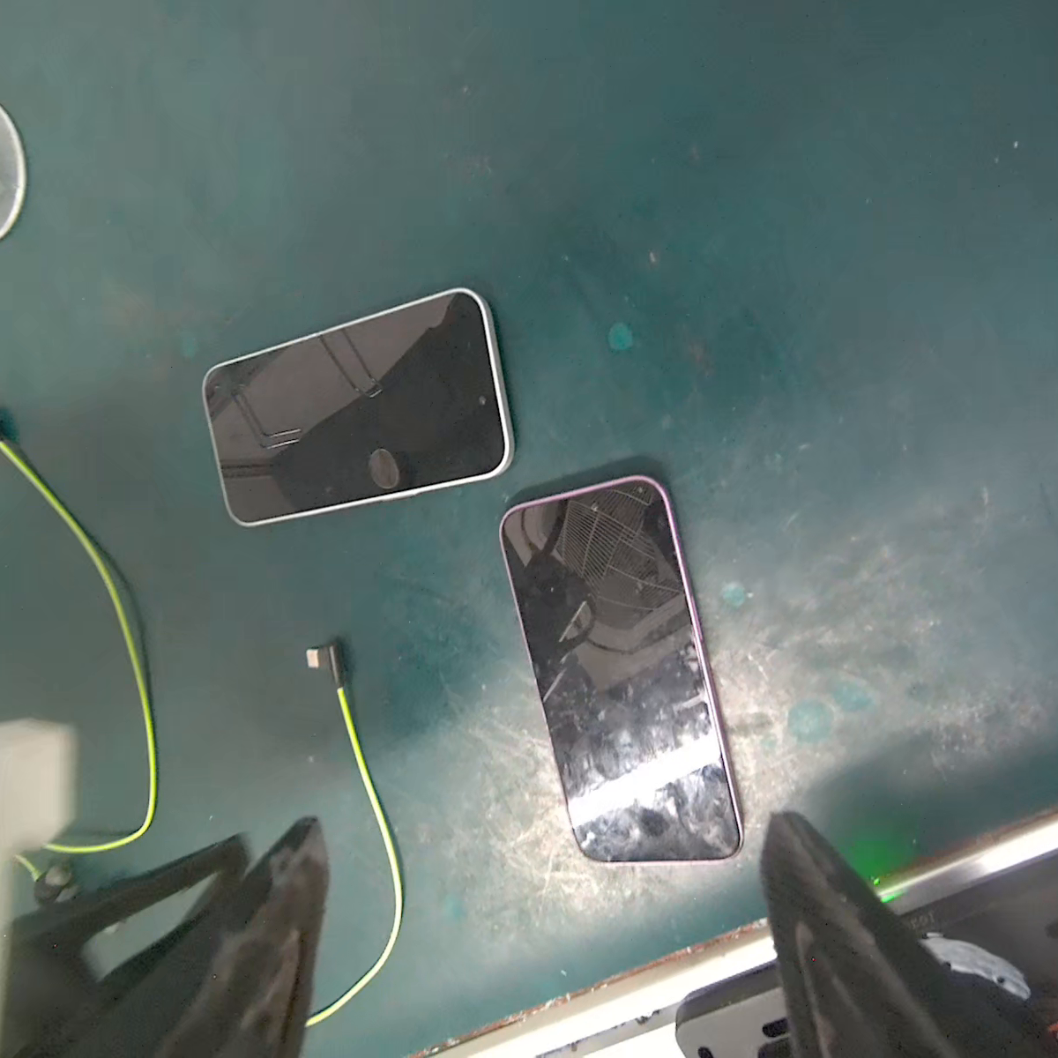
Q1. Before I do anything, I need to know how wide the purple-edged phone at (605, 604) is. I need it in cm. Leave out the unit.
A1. 7.0

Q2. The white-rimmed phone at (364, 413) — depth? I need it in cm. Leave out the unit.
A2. 26.6

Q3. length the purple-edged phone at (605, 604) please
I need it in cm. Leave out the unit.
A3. 15.0

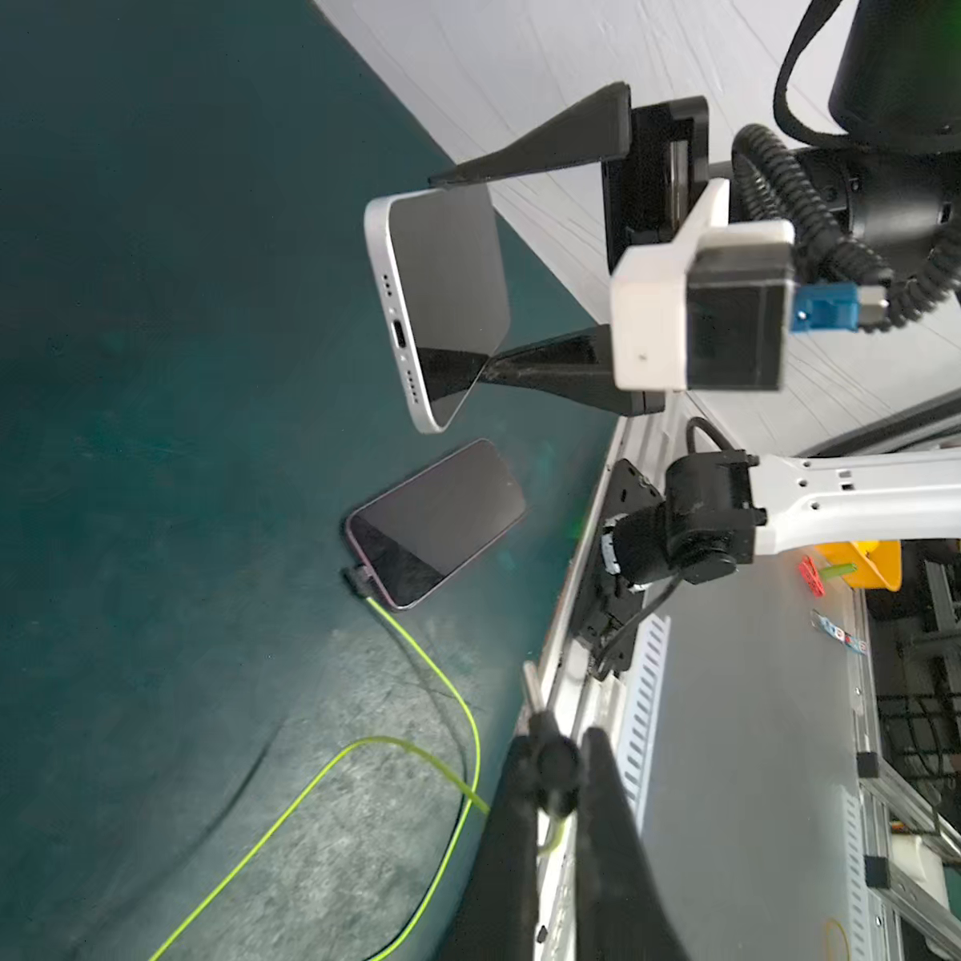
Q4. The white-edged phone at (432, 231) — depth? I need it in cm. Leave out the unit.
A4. 19.1

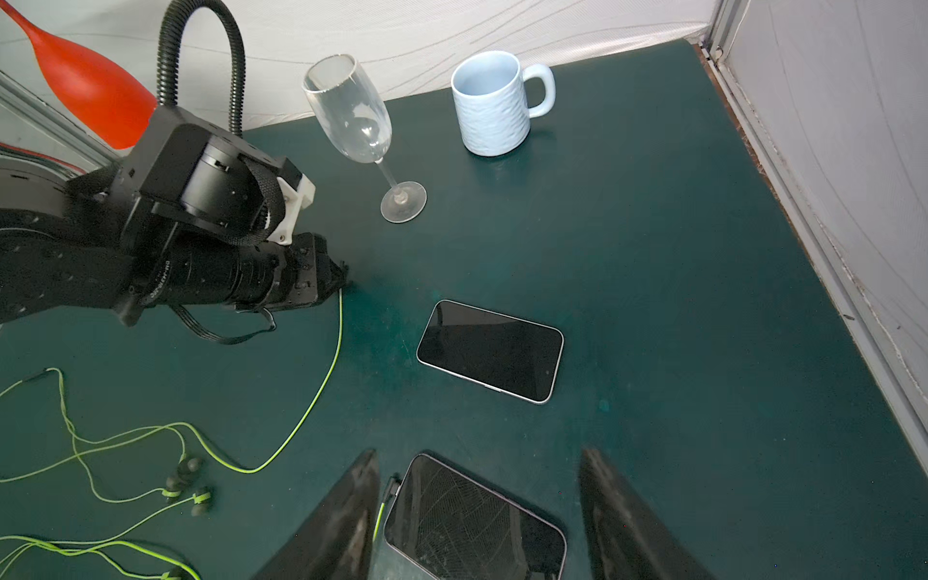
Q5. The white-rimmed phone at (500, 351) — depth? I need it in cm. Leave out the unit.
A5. 33.9

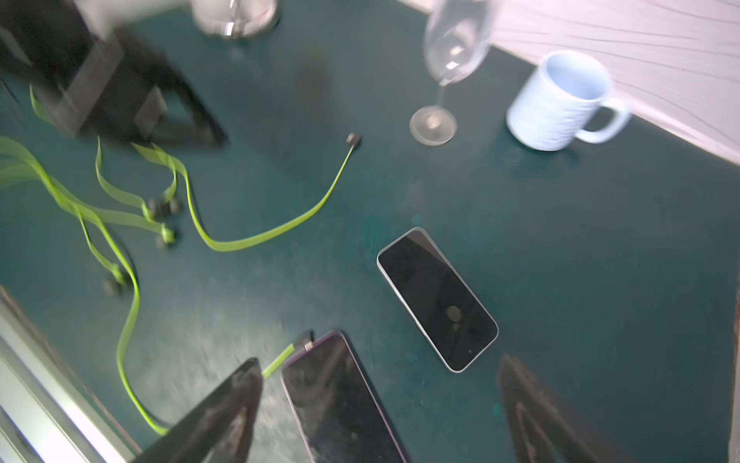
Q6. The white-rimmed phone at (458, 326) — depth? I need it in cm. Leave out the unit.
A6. 29.7

